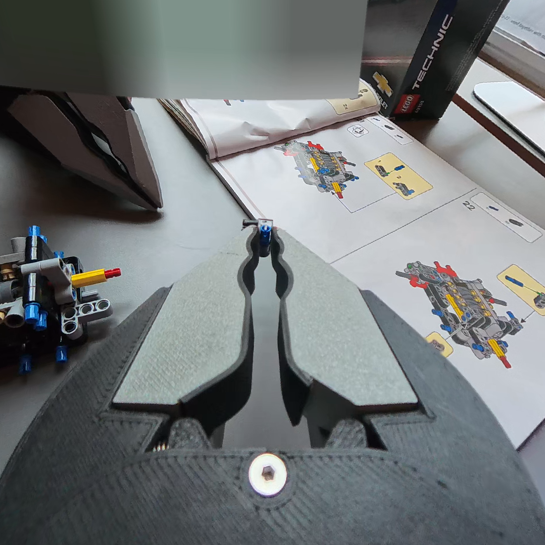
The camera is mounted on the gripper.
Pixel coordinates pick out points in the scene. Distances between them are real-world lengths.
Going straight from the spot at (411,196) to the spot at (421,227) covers 1.3 inches.
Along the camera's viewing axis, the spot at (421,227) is 9.3 inches out.
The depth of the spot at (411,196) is 10.0 inches.
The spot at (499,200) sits 10.3 inches from the camera.
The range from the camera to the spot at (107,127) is 7.5 inches.
